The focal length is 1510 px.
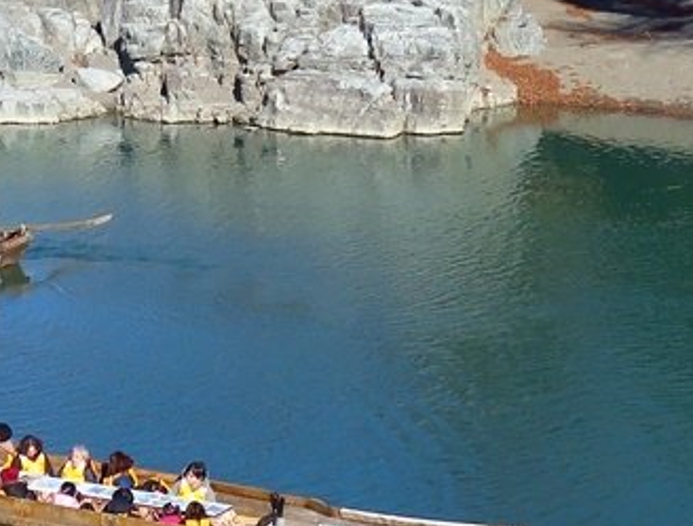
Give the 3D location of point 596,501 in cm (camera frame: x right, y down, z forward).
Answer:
(296, 284, 1895)

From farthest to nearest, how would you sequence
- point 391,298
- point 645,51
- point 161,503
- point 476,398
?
point 645,51
point 391,298
point 476,398
point 161,503

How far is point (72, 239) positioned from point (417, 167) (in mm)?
9857

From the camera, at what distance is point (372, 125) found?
3941 centimetres

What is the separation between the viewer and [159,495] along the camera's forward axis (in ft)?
56.1

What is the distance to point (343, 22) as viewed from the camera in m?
41.9

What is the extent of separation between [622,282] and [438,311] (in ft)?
12.4

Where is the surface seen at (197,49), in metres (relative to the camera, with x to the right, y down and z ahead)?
(-4.18, -6.02, 42.26)

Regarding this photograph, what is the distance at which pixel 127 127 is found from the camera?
135 ft

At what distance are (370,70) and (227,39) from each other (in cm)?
456

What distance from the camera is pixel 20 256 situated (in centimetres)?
2813

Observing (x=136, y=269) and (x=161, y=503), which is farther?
(x=136, y=269)

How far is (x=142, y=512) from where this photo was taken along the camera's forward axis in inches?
662

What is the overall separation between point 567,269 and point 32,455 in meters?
13.2

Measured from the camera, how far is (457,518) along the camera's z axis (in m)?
18.3

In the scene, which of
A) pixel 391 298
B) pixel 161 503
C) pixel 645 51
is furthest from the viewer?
pixel 645 51

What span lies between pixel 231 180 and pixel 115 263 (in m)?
7.01

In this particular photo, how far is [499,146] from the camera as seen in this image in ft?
128

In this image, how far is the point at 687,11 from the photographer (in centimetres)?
4893

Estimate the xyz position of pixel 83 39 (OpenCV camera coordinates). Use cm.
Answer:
(-797, -680, 4511)

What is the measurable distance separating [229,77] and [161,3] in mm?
3538

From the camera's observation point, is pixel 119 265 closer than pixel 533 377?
No

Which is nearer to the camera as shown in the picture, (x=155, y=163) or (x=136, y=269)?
(x=136, y=269)
